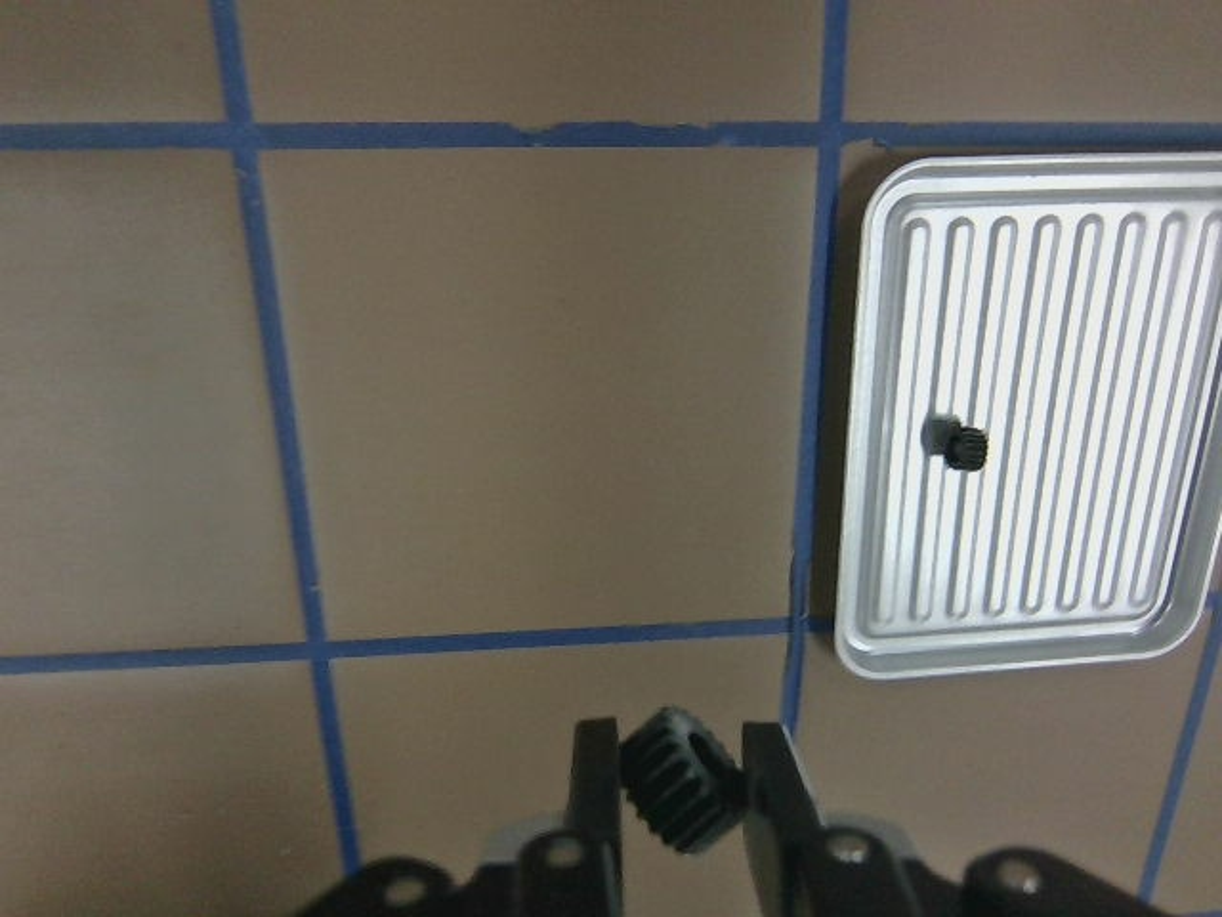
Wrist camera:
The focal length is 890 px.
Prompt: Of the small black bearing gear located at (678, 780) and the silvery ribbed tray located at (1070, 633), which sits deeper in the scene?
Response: That's the silvery ribbed tray.

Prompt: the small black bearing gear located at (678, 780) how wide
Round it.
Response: It measures about 2 cm.

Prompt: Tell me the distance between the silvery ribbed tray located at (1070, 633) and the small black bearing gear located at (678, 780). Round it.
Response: Roughly 41 cm in a straight line.

